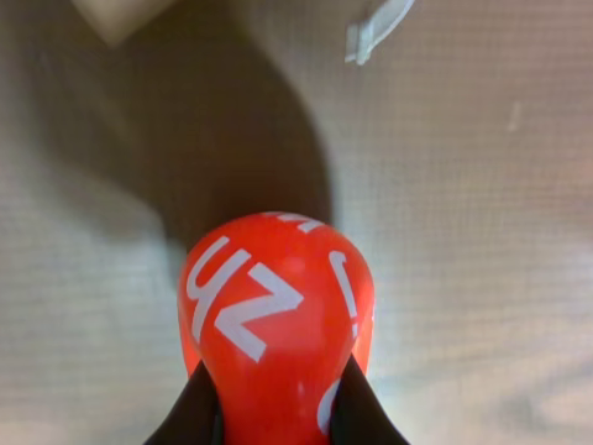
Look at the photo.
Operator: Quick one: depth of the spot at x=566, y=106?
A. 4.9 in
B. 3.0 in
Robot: A
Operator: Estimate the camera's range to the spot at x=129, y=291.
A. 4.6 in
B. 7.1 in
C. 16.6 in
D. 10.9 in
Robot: A
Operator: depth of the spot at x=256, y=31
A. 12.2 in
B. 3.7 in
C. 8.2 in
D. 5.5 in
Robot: B
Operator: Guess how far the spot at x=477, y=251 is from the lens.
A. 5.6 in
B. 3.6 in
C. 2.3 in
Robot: A
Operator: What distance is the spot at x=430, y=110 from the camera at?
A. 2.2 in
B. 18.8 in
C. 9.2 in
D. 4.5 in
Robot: D
